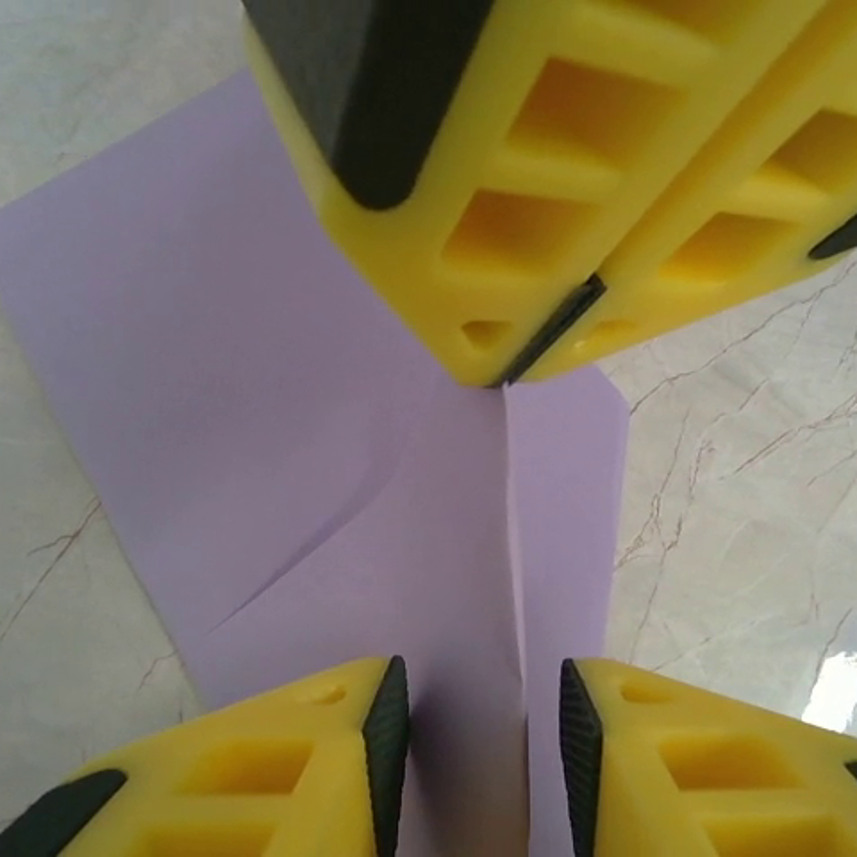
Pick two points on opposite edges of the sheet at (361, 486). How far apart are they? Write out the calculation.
Actual size ≈ 9.7 cm
Edge pixels: (149, 597), (589, 368)
Size in the image = sqrt((589 - 149)^2 + (597 - 368)^2) = 496 px
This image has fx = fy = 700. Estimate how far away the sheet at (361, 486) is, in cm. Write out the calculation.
Depth = focal length * actual size / size in the image = 700 * 9.7 / 496 = 13.7 cm
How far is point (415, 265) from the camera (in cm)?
5.3
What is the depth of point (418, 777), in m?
0.111
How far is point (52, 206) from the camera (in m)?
0.154
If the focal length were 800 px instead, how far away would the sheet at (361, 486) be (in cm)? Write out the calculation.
Depth = focal length * actual size / size in the image = 800 * 9.7 / 496 = 15.6 cm
